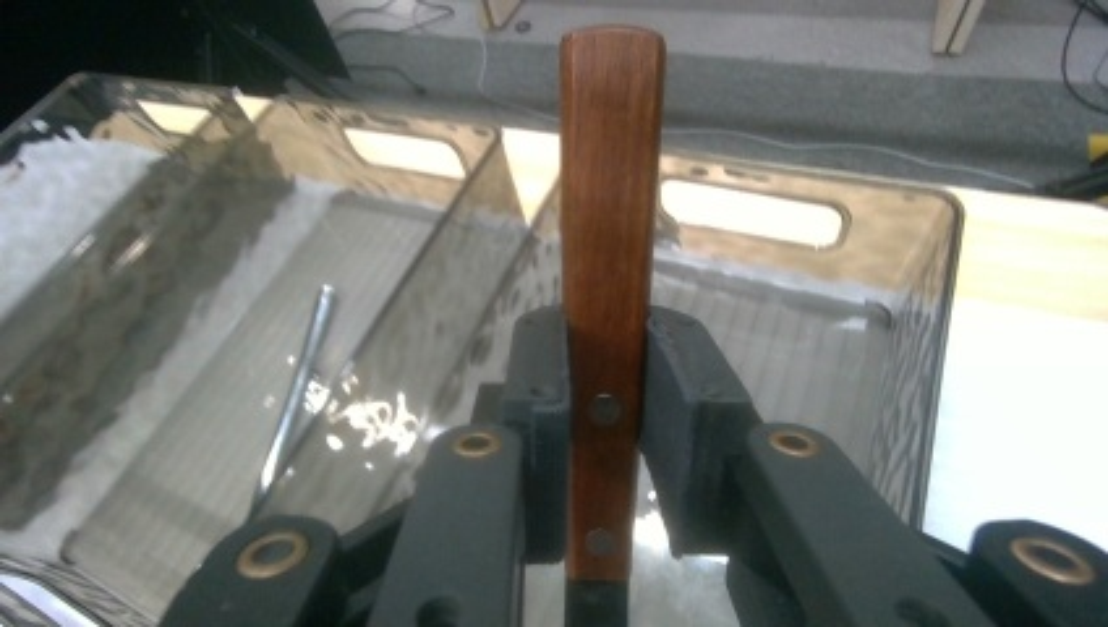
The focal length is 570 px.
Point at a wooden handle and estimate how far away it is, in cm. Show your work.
Location: (612, 56)
Edge pixels: (565, 304), (646, 304)
Apparent size = 646 − 565 = 81 px
Real size ≈ 1.2 cm
Distance = focal length × real size ÷ apparent size = 570 × 1.2 ÷ 81 = 8.4 cm
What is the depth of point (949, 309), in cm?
18.3
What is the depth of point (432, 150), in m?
0.32
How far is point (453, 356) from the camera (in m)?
0.28
